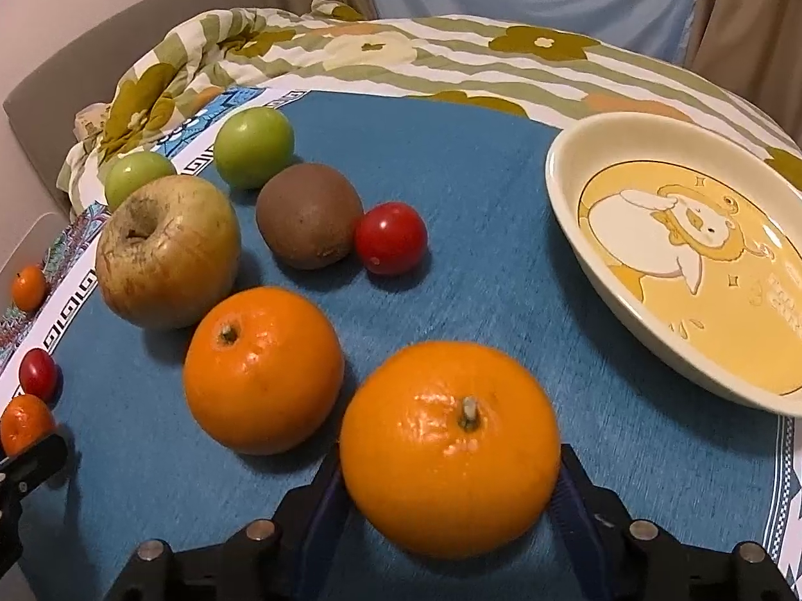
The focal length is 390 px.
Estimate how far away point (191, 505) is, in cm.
12.0
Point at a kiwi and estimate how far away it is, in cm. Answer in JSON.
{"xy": [309, 215], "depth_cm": 14.9}
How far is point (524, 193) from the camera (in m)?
0.197
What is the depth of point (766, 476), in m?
0.118
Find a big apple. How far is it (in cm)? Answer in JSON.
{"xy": [167, 251], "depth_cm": 11.8}
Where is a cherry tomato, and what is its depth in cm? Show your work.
Pixel: (391, 238)
Edge pixels: (359, 259), (423, 220)
Apparent size = √((423 − 359)² + (259 − 220)²) = 75 px
Actual size ≈ 3.0 cm
Depth = focal length × actual size ÷ apparent size = 390 × 3.0 ÷ 75 = 15.6 cm
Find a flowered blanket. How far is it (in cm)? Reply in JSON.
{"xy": [332, 49], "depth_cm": 76.5}
